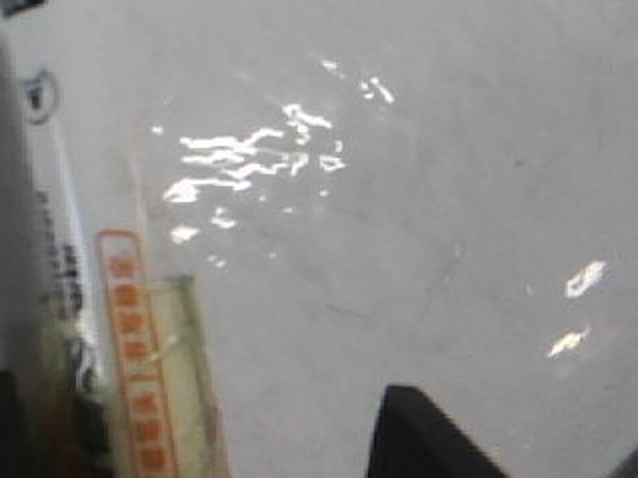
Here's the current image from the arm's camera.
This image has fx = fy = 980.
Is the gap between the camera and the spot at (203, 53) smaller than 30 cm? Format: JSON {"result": true}
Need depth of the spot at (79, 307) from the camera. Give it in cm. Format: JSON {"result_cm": 10.6}
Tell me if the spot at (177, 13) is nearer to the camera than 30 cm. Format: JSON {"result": true}
